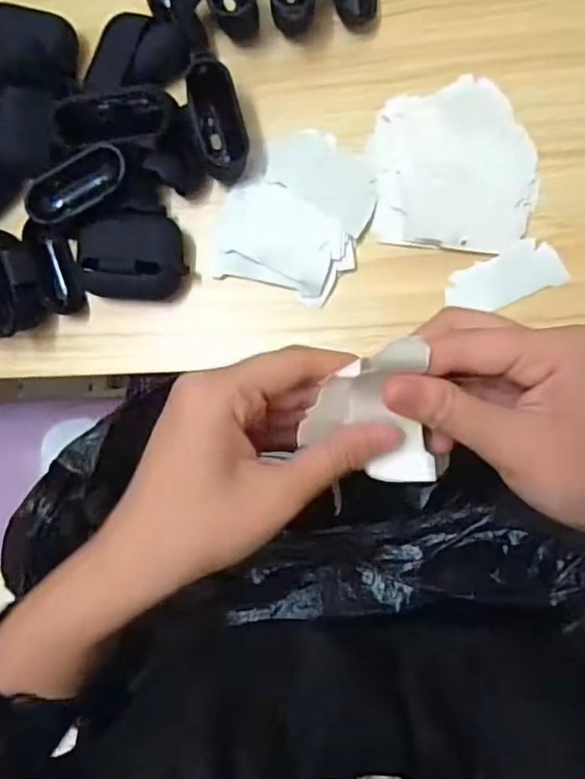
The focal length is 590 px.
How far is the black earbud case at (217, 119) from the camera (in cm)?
36.0
